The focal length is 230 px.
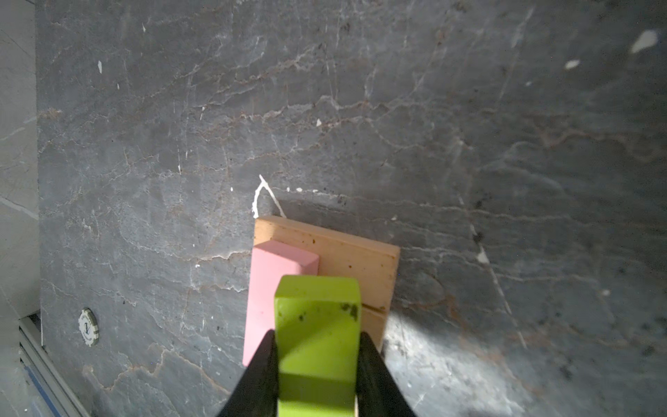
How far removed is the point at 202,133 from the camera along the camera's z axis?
0.519ft

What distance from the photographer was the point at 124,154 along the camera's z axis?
7.99 inches

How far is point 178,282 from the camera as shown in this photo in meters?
0.185

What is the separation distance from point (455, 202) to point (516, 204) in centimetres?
2.0

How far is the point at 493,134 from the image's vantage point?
0.090 metres

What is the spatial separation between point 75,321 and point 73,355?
0.051 meters

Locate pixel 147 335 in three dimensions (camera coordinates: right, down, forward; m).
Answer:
(-0.158, 0.108, 0.213)

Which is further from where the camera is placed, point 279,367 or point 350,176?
point 350,176

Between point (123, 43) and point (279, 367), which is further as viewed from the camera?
point (123, 43)

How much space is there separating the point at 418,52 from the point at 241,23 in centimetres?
10.3

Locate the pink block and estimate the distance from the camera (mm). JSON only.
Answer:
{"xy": [268, 285], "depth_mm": 107}

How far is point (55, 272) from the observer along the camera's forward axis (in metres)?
0.298

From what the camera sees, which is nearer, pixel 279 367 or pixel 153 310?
pixel 279 367

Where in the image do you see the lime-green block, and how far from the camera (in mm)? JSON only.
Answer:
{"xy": [317, 310], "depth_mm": 77}

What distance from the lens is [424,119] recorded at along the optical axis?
0.099 metres

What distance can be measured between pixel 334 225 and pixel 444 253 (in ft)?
0.171

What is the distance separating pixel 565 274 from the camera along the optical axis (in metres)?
0.084

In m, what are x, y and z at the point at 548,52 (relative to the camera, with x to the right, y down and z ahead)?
(0.079, -0.051, 0.081)

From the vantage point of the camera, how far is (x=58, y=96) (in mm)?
250

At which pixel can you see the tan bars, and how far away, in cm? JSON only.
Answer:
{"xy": [355, 258], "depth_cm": 10.3}
